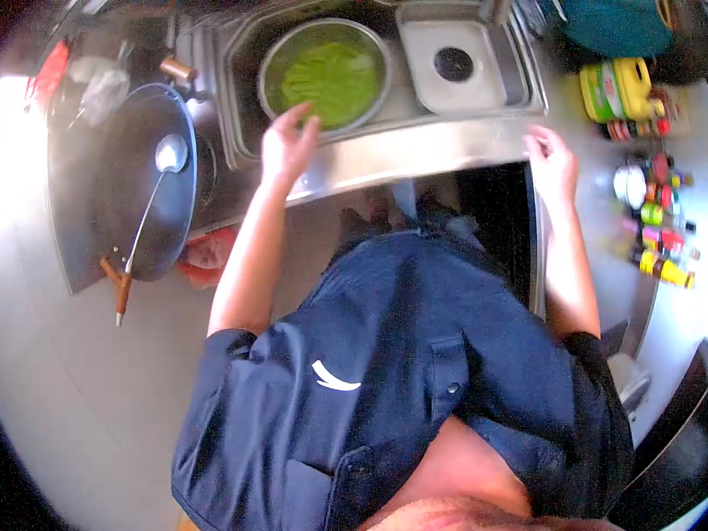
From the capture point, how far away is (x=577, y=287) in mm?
304

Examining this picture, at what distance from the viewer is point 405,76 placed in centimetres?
54.7

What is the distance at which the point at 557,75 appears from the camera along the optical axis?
0.384 metres

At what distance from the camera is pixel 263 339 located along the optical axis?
9.16 inches

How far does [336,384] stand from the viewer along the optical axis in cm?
18.3

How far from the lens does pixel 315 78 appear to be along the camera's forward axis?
625 mm

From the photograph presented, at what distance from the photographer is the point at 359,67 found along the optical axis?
60.1 centimetres

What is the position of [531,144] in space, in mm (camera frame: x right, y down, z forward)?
(276, -189, 329)

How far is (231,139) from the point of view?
527 mm

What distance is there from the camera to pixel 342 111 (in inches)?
25.39

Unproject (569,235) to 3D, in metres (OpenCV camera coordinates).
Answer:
(0.323, -0.041, 0.313)
